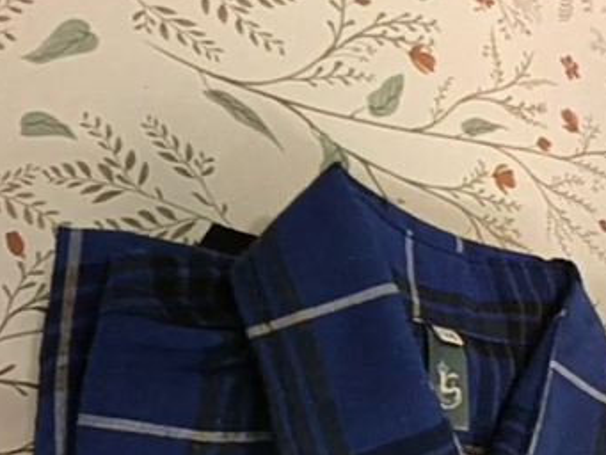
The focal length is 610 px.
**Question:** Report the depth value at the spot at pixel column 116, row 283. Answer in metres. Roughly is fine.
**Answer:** Roughly 0.17 m.

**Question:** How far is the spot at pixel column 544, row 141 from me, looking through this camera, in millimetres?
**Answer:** Roughly 323 mm from the viewpoint.

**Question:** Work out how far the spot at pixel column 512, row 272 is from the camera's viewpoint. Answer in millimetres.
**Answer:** About 237 mm.

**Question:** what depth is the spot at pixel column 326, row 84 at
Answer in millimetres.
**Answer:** About 275 mm.

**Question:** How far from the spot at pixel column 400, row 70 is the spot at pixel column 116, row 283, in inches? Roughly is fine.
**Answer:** Close to 7 in.

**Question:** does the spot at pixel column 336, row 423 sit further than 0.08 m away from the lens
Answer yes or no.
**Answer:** yes

